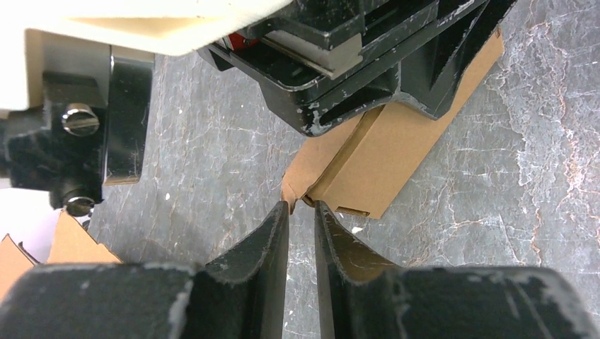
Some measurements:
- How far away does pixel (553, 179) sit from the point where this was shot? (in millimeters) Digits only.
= 165
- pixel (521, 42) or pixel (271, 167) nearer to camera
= pixel (521, 42)
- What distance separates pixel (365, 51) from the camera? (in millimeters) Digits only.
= 73
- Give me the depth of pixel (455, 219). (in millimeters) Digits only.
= 188
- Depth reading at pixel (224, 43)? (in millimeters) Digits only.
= 87
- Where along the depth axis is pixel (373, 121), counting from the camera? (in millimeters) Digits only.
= 137
